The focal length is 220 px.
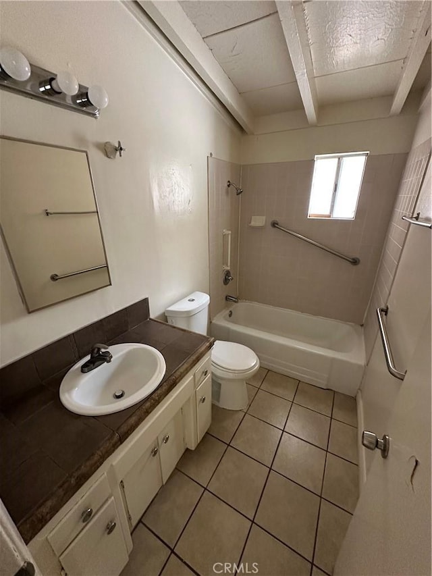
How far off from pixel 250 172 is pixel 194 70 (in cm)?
112

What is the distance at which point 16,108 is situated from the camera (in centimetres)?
77

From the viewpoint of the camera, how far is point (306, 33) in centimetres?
115

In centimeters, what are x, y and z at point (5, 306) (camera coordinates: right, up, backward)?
(-77, -7, -81)

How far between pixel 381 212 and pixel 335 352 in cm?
133

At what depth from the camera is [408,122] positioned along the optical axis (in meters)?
1.78

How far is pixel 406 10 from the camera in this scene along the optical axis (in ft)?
3.40

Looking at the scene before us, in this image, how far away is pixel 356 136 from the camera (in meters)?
1.94

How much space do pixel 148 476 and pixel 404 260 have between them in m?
1.77

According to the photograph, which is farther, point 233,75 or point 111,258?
point 233,75

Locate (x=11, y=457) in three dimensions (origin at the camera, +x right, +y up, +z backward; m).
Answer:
(-0.63, -0.52, -0.68)

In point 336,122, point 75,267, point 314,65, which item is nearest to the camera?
point 75,267

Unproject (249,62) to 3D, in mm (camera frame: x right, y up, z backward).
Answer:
(216, 1460, -1443)

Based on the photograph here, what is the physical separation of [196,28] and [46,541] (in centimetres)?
221

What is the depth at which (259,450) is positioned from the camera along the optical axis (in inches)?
57.9

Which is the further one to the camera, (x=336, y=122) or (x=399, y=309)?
(x=336, y=122)

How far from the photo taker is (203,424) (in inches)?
56.9

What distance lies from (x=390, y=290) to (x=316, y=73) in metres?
1.56

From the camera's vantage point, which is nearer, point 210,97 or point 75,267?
point 75,267

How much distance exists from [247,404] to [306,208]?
1936mm

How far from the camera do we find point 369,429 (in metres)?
1.33

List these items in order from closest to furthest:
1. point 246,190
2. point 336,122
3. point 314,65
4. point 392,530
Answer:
point 392,530, point 314,65, point 336,122, point 246,190

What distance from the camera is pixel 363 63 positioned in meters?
1.42
